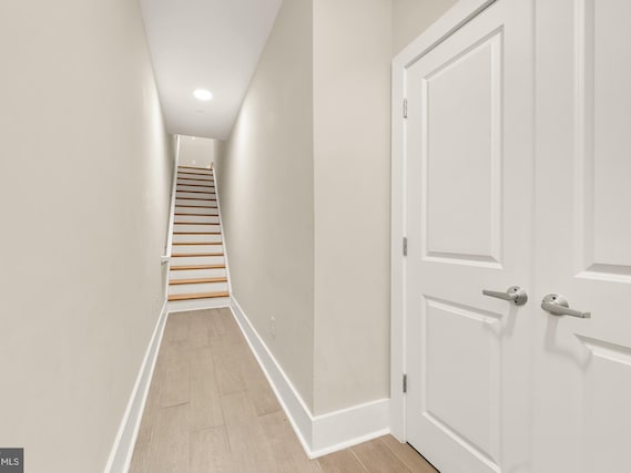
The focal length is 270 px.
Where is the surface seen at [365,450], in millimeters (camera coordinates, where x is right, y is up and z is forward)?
(237, -1039, 1320)

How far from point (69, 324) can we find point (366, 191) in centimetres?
127

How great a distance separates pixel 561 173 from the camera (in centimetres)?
85

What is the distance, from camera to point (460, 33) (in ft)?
3.63

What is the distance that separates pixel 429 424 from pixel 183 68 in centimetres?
311

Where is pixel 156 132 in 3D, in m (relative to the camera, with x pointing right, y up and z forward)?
(-1.62, 1.06, 2.64)

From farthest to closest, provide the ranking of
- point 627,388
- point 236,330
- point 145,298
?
1. point 236,330
2. point 145,298
3. point 627,388

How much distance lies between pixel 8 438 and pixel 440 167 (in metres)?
1.49

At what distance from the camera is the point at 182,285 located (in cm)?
369

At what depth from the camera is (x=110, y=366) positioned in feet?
3.42

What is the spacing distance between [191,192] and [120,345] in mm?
5030

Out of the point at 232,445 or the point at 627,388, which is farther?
the point at 232,445

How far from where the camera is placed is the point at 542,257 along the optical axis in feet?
2.95

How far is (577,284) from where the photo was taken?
830 mm

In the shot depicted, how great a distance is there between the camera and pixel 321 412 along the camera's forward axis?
1.30 meters

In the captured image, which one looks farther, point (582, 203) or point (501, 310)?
point (501, 310)

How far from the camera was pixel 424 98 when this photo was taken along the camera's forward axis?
1.26 m

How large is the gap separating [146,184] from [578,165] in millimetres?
2447

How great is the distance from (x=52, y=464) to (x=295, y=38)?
1929 millimetres

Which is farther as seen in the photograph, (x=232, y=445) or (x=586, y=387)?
(x=232, y=445)

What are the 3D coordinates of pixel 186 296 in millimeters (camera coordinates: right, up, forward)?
(-1743, -804, 3524)

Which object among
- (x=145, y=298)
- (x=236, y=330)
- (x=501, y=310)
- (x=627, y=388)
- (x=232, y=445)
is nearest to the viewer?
(x=627, y=388)

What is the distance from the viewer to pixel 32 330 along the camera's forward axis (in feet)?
1.79
